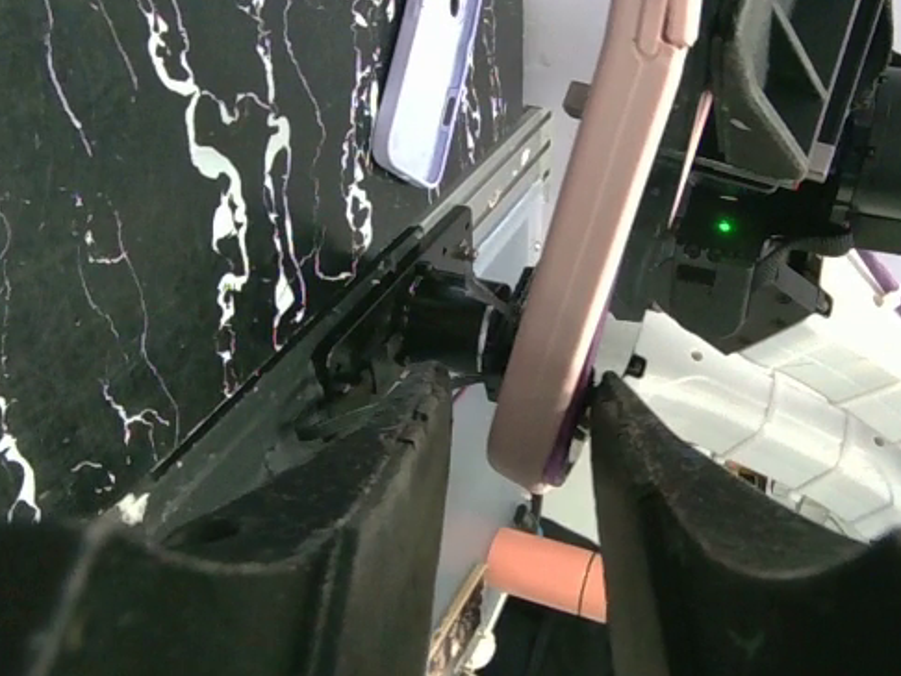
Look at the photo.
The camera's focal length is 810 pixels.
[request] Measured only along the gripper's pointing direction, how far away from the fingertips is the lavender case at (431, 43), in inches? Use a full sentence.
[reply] Ignoring sideways offset, the lavender case at (431, 43) is ahead of the fingertips along the gripper's axis by 13.2 in.
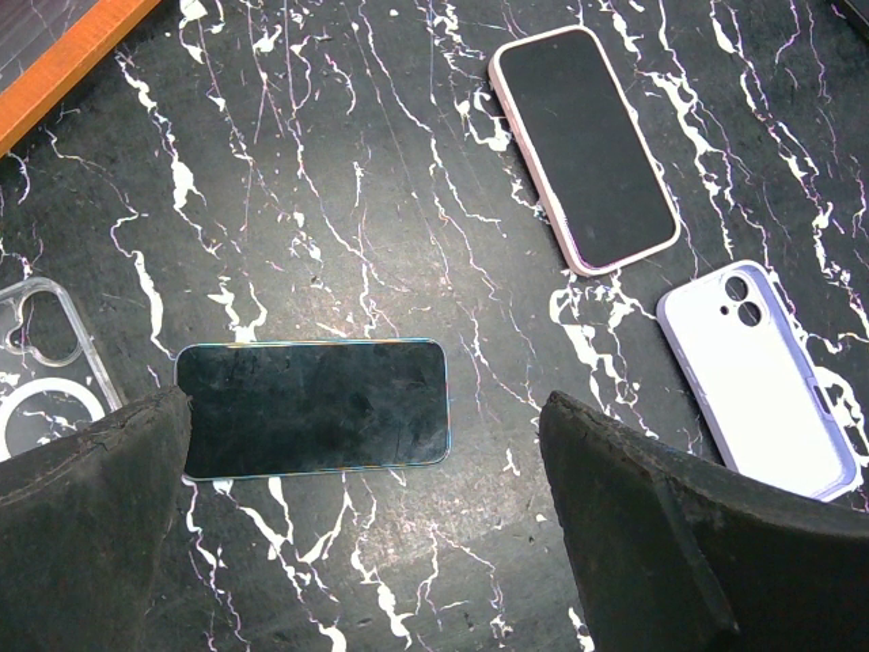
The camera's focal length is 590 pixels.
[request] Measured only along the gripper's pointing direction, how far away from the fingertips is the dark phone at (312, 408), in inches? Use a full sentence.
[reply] Ignoring sideways offset, the dark phone at (312, 408) is ahead of the fingertips along the gripper's axis by 3.5 in.
